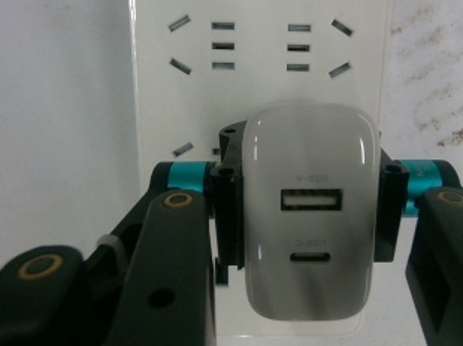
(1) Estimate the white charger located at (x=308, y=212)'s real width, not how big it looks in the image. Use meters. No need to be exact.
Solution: approximately 0.03 m
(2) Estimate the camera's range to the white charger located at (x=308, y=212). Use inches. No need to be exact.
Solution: approximately 3 in
